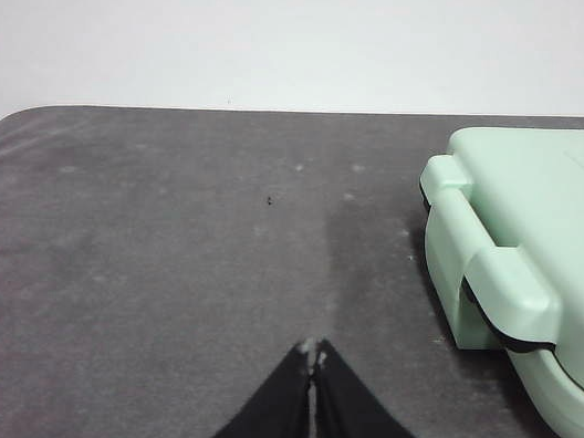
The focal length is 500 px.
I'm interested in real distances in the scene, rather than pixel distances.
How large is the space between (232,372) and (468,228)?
15.6 cm

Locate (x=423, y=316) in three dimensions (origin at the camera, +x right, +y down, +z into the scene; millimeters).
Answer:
(86, 64, 325)

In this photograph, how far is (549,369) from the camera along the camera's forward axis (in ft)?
0.701

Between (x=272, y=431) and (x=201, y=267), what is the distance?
0.982 ft

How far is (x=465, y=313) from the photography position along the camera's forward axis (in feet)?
0.915

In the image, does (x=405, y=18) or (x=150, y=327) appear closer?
(x=150, y=327)

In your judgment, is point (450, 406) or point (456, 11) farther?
point (456, 11)

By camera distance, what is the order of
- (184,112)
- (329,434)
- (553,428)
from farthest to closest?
(184,112), (553,428), (329,434)

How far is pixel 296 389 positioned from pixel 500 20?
0.686 metres

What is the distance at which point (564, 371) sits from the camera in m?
0.208

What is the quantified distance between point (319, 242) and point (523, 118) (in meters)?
0.443

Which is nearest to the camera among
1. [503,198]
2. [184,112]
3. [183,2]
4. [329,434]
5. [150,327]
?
[329,434]

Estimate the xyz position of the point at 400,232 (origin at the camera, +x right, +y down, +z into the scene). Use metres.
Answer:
(0.092, 0.012, 0.419)

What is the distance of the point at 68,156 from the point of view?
1.836 ft

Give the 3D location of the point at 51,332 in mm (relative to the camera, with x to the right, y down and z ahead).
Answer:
(-146, 69, 311)

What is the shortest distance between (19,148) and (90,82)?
158 mm

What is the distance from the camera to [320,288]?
1.154ft

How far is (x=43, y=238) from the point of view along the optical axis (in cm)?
40.8

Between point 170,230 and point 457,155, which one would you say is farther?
point 170,230

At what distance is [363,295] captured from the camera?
34.4 centimetres

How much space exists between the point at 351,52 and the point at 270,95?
0.403 feet

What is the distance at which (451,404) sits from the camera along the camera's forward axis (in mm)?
262

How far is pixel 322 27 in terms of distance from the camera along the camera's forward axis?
66.0 centimetres
